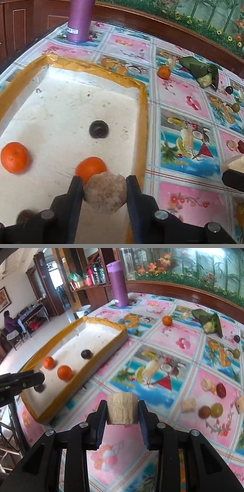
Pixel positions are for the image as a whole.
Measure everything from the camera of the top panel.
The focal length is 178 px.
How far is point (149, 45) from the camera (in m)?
0.49
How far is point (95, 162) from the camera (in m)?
0.18
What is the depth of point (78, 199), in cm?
9.7
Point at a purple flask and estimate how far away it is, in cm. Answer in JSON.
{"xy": [83, 4], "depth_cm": 35.3}
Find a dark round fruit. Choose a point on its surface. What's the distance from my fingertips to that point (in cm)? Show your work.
Where the fingertips would meet: at (102, 181), depth ≈ 13.1 cm
Dark round fruit: at (98, 129), depth ≈ 23.3 cm
Ahead = object depth − fingertip depth = 23.3 − 13.1 = 10.2 cm
Right of the fingertips ≈ -0.6 cm
Down from the fingertips ≈ -4.3 cm
Straight-line distance = √(ahead² + right² + down²) = √(10.2² + (-0.6)² + (-4.3)²) = 11.1 cm
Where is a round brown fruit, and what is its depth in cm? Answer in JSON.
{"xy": [105, 191], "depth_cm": 10.9}
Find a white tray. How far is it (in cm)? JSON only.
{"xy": [139, 86], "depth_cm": 28.7}
